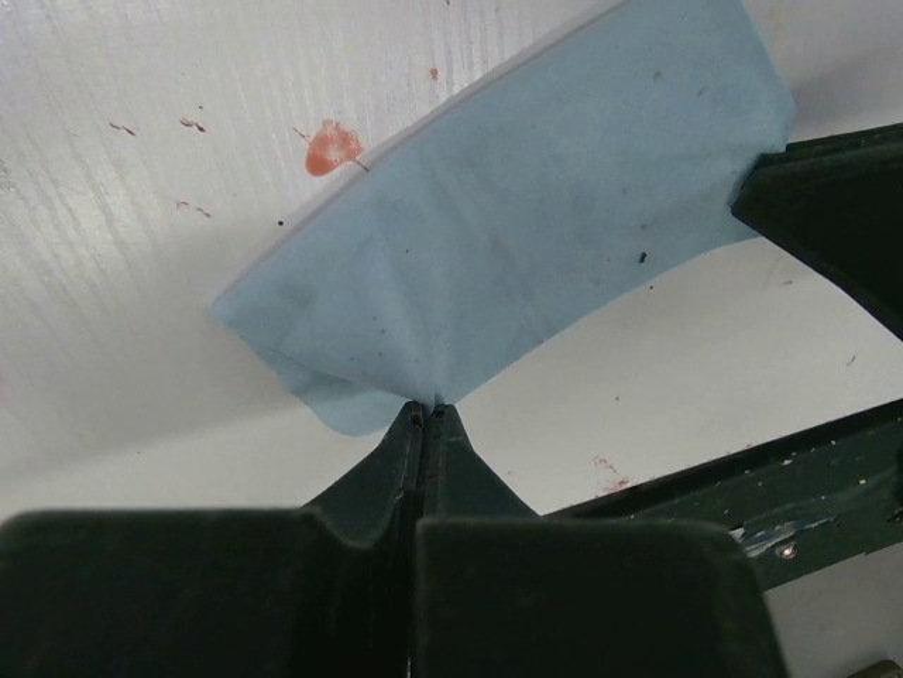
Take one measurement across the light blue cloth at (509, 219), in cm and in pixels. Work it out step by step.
Physical span: about 14.9 cm
Endpoints: (263, 357), (773, 72)
Span in pixels = sqrt((773 - 263)^2 + (357 - 72)^2) = 584 px
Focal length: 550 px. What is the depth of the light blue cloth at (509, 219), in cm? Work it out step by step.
Depth = focal length * physical span / span in pixels = 550 * 14.9 / 584 = 14.0 cm
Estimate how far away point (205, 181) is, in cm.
11.8
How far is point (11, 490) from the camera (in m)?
0.148
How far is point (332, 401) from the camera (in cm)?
16.1
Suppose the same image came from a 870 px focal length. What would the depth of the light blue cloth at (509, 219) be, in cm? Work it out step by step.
Depth = focal length * physical span / span in pixels = 870 * 14.9 / 584 = 22.2 cm
